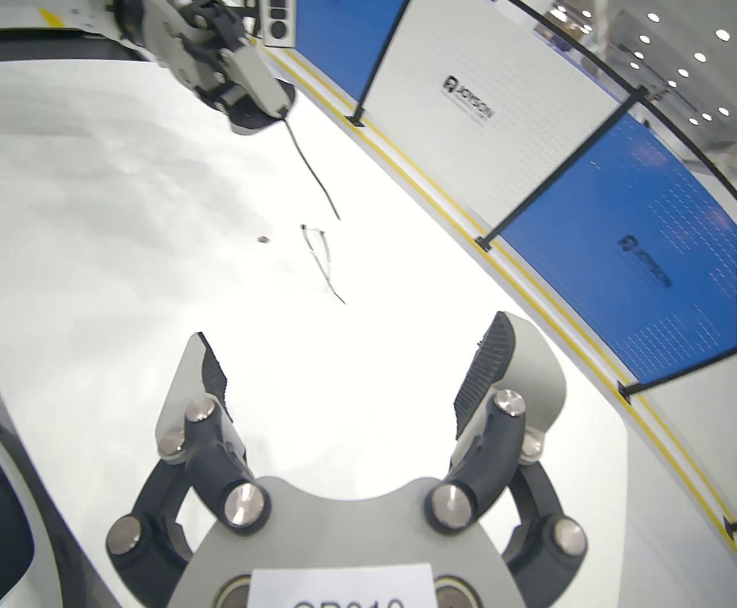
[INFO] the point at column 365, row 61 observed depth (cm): 162.9
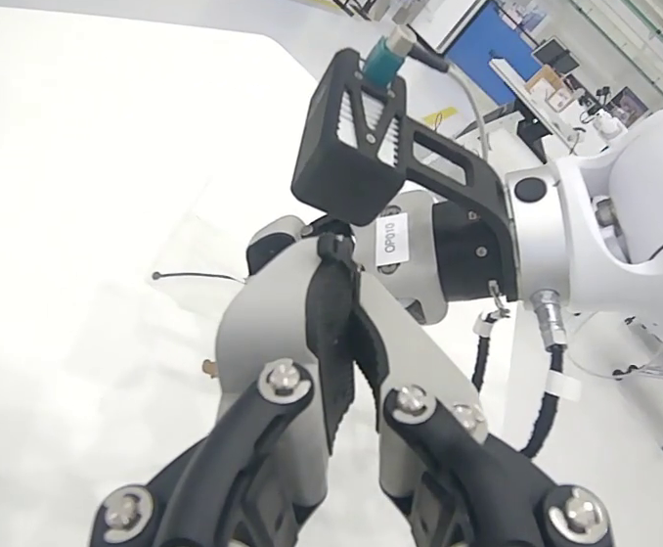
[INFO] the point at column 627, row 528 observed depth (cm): 168.3
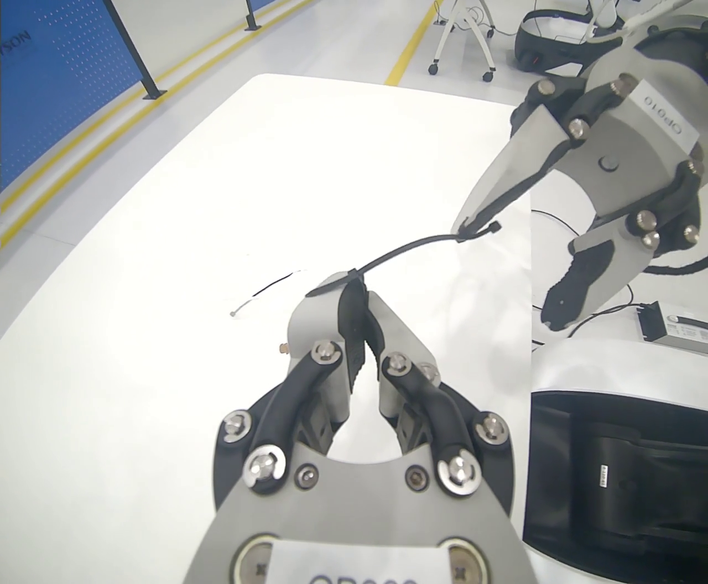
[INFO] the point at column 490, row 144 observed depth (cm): 43.1
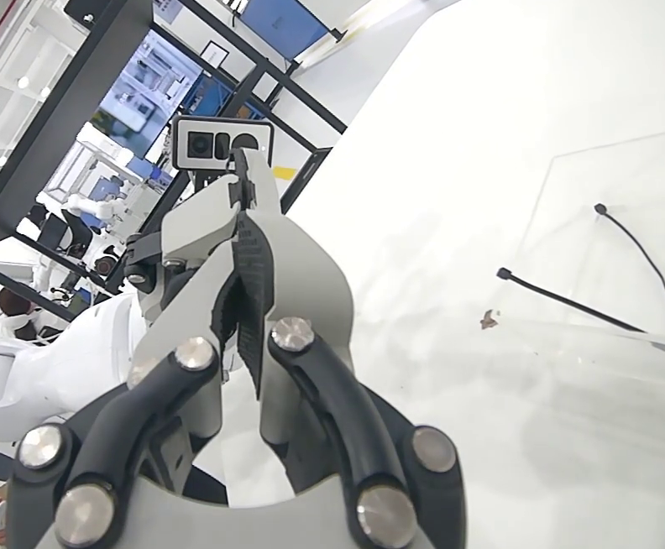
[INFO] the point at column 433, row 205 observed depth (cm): 35.0
